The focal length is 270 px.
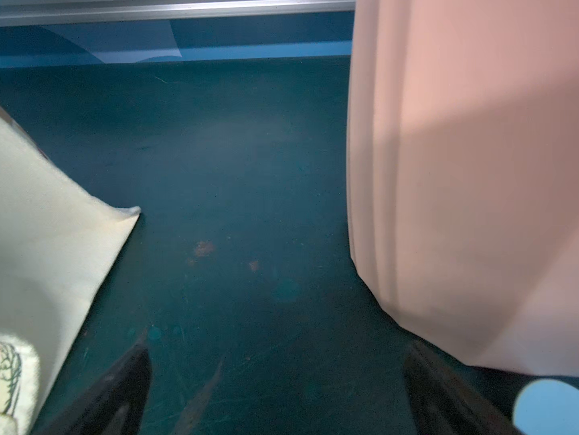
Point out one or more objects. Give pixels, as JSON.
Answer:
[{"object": "peach ribbed flower pot", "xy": [510, 189]}]

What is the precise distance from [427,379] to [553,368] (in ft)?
0.409

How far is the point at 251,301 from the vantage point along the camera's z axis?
7.17 inches

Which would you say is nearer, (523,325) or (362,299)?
(523,325)

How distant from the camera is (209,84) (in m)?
0.348

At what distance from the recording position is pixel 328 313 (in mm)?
181

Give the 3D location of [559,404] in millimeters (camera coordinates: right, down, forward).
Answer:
(133, 86, 146)

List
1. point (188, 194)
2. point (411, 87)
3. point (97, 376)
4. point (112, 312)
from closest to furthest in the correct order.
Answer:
point (411, 87) < point (97, 376) < point (112, 312) < point (188, 194)

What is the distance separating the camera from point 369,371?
163mm

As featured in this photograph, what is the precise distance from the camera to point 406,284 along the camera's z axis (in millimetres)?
142

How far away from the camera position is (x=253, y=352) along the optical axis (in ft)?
0.536

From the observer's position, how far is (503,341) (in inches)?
5.43

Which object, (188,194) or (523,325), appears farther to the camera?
(188,194)

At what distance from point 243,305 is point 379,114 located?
0.447ft

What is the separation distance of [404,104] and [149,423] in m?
0.182

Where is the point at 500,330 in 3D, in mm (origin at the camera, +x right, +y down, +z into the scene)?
(96, 48, 133)

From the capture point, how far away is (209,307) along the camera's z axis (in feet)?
0.581
